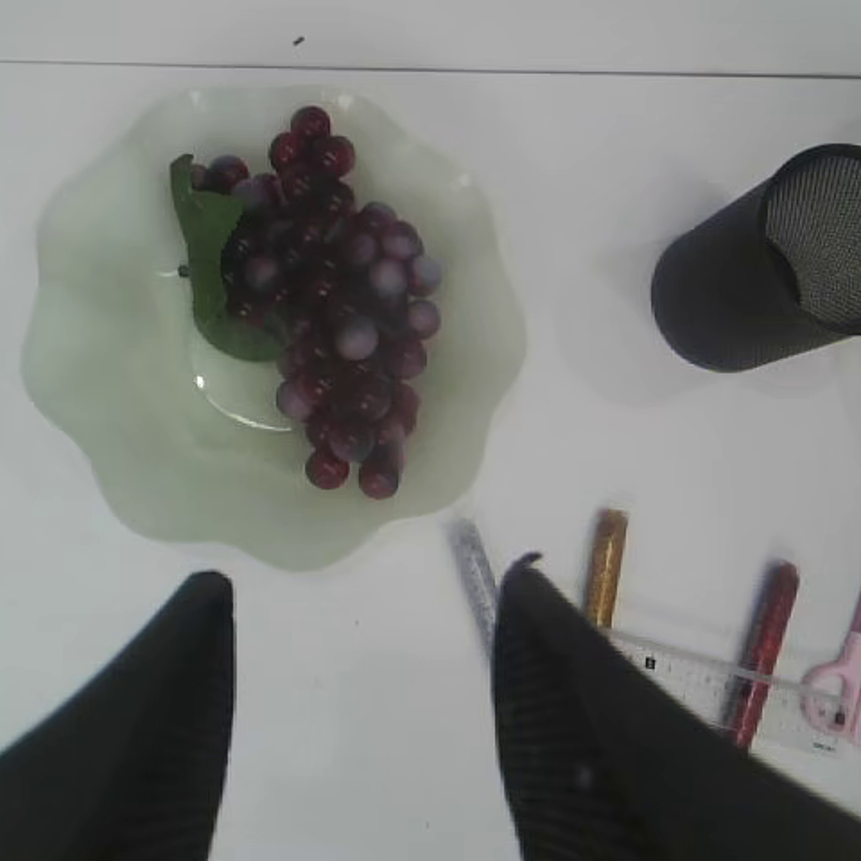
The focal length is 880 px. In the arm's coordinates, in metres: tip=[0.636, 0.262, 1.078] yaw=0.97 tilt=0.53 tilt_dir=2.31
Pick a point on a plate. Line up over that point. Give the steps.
Plate: pixel (196, 461)
Going straight down, the gripper lands at: (276, 566)
Offset right in the picture ~ -0.036 m
Offset up in the picture ~ 0.046 m
Picture right, in the arm's axes = (cos(yaw), sin(yaw)) = (cos(0.97), sin(0.97)) = (0.565, 0.825)
Picture up, in the arm's axes = (-sin(yaw), cos(yaw)) = (-0.825, 0.565)
Move = offset right * picture right + offset up * picture up = -0.036 * (0.565, 0.825) + 0.046 * (-0.825, 0.565) = (-0.058, -0.004) m
Goal = tip + move = (0.636, 0.262) + (-0.058, -0.004) = (0.578, 0.258) m
Length of the move = sqrt((-0.058)**2 + (-0.004)**2) = 0.058 m
Lined up already (within 0.02 m)? 0.058 >= 0.02, so no
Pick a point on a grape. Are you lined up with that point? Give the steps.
Grape: pixel (356, 339)
Going straight down, the gripper lands at: (276, 566)
Offset right in the picture ~ 0.029 m
Offset up in the picture ~ 0.091 m
Picture right, in the arm's axes = (cos(yaw), sin(yaw)) = (cos(0.97), sin(0.97)) = (0.565, 0.825)
Picture up, in the arm's axes = (-sin(yaw), cos(yaw)) = (-0.825, 0.565)
Move = offset right * picture right + offset up * picture up = 0.029 * (0.565, 0.825) + 0.091 * (-0.825, 0.565) = (-0.059, 0.075) m
Goal = tip + move = (0.636, 0.262) + (-0.059, 0.075) = (0.577, 0.337) m
Length of the move = sqrt((-0.059)**2 + 0.075**2) = 0.095 m
Lined up (within 0.02 m)? 0.095 >= 0.02, so no
